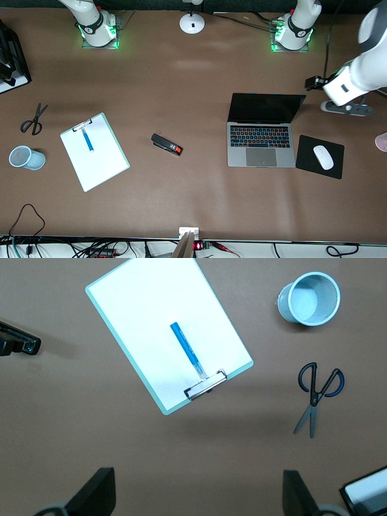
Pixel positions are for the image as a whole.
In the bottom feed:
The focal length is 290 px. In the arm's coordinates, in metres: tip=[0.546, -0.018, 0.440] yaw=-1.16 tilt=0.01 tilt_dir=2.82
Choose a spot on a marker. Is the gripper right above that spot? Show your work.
Marker: at (187, 350)
Spot straight below the gripper: (214, 377)
Offset right in the picture ≈ -0.052 m
Offset up in the picture ≈ 0.056 m
Picture right, in the arm's axes = (cos(yaw), sin(yaw)) = (cos(-1.16), sin(-1.16)) = (0.399, -0.917)
Picture up, in the arm's axes = (-sin(yaw), cos(yaw)) = (0.917, 0.399)
Move = offset right * picture right + offset up * picture up = -0.052 * (0.399, -0.917) + 0.056 * (0.917, 0.399) = (0.031, 0.070) m
Goal = tip + move = (0.546, -0.018) + (0.031, 0.070) = (0.577, 0.052) m
Length of the move = sqrt(0.031^2 + 0.070^2) = 0.077 m
Lined up (within 0.02 m)? 0.077 >= 0.02, so no
